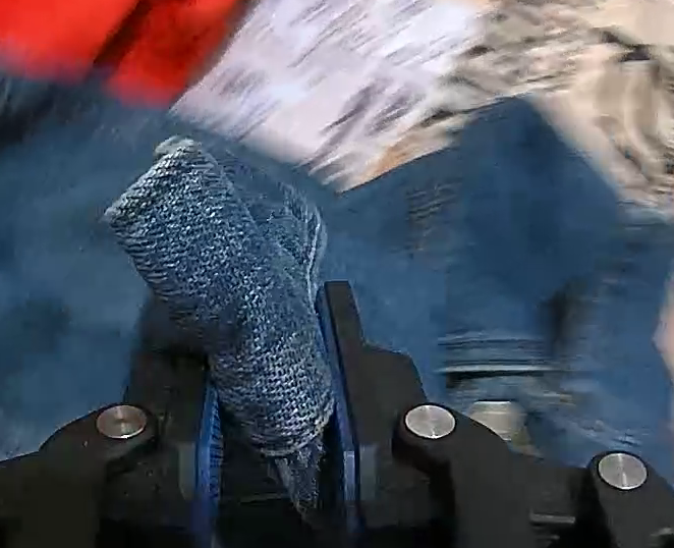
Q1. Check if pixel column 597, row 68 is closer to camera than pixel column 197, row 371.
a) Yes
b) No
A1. b)

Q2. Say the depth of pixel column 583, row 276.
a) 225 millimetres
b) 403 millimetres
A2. a)

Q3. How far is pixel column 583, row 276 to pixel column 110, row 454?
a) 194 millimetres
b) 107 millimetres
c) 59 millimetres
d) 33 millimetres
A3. a)

